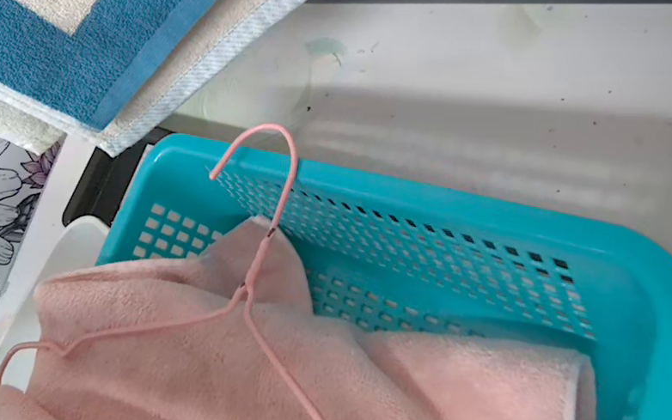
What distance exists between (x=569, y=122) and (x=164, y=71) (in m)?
0.267

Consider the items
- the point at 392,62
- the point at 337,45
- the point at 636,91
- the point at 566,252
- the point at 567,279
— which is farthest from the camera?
the point at 337,45

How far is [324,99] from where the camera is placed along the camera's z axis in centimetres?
48.5

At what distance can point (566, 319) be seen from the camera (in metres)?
0.303

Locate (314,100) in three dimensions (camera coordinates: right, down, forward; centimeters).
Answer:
(-2.1, -9.0, 49.3)

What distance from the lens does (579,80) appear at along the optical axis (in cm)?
37.1

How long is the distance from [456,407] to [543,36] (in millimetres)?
231

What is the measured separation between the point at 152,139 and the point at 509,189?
1.235 ft

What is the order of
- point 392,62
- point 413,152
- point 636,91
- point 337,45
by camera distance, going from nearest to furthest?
point 636,91, point 413,152, point 392,62, point 337,45

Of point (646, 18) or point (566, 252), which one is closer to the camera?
point (566, 252)

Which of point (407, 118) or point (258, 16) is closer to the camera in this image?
point (258, 16)

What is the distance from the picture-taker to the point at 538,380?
0.297m

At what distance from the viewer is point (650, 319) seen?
0.224 metres

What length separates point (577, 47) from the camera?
37.7 cm

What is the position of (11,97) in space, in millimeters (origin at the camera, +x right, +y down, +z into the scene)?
(-215, -70, 361)

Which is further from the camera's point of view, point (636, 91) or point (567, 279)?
point (636, 91)

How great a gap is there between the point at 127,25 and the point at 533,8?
0.904 ft

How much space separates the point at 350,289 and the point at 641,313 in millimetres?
203

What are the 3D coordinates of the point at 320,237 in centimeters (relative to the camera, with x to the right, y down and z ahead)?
(-1.2, 1.6, 40.4)

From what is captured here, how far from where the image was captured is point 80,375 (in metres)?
0.381

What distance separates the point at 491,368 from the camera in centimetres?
31.3

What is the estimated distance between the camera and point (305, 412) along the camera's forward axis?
1.099 ft

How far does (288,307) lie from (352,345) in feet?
0.152
